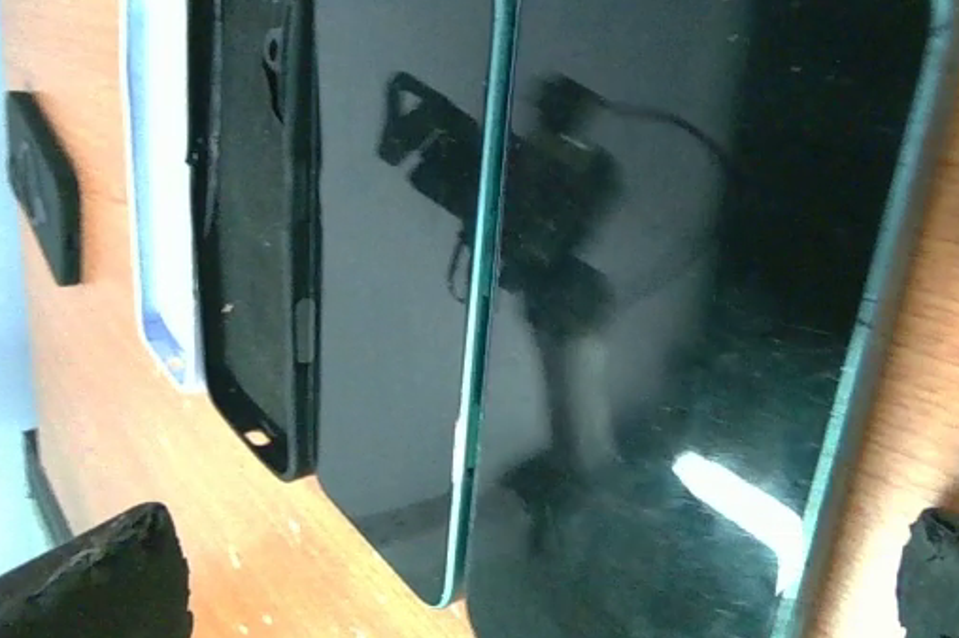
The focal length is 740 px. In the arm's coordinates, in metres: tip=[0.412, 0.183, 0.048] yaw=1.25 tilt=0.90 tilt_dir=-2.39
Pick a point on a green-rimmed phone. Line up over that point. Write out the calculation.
Green-rimmed phone: at (701, 327)
Spot straight below the gripper: (671, 482)
Error right in the picture ~ 0.005 m
Error up in the picture ~ 0.025 m
Picture right, in the arm's axes = (cos(yaw), sin(yaw)) = (cos(1.25), sin(1.25)) = (0.315, 0.949)
Picture up, in the arm's axes = (-sin(yaw), cos(yaw)) = (-0.949, 0.315)
Move = error right * picture right + error up * picture up = 0.005 * (0.315, 0.949) + 0.025 * (-0.949, 0.315) = (-0.022, 0.013) m
New position = tip + move = (0.412, 0.183) + (-0.022, 0.013) = (0.390, 0.196) m
Distance to move = sqrt((-0.022)**2 + 0.013**2) = 0.026 m
Lined up before the move (within 0.02 m)? 0.026 >= 0.02, so no
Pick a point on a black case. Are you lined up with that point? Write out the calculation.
Black case: at (255, 210)
Spot straight below the gripper: (671, 482)
Error right in the picture ~ -0.158 m
Error up in the picture ~ 0.042 m
Picture right, in the arm's axes = (cos(yaw), sin(yaw)) = (cos(1.25), sin(1.25)) = (0.315, 0.949)
Picture up, in the arm's axes = (-sin(yaw), cos(yaw)) = (-0.949, 0.315)
Move = error right * picture right + error up * picture up = -0.158 * (0.315, 0.949) + 0.042 * (-0.949, 0.315) = (-0.090, -0.137) m
New position = tip + move = (0.412, 0.183) + (-0.090, -0.137) = (0.322, 0.046) m
Distance to move = sqrt((-0.090)**2 + (-0.137)**2) = 0.164 m
Lined up (within 0.02 m)? 0.164 >= 0.02, so no
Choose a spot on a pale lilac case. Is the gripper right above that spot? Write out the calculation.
Pale lilac case: at (153, 193)
Spot straight below the gripper: (671, 482)
Error right in the picture ~ -0.264 m
Error up in the picture ~ 0.050 m
Picture right, in the arm's axes = (cos(yaw), sin(yaw)) = (cos(1.25), sin(1.25)) = (0.315, 0.949)
Picture up, in the arm's axes = (-sin(yaw), cos(yaw)) = (-0.949, 0.315)
Move = error right * picture right + error up * picture up = -0.264 * (0.315, 0.949) + 0.050 * (-0.949, 0.315) = (-0.131, -0.235) m
New position = tip + move = (0.412, 0.183) + (-0.131, -0.235) = (0.281, -0.052) m
Distance to move = sqrt((-0.131)**2 + (-0.235)**2) = 0.269 m
Lined up (within 0.02 m)? 0.269 >= 0.02, so no
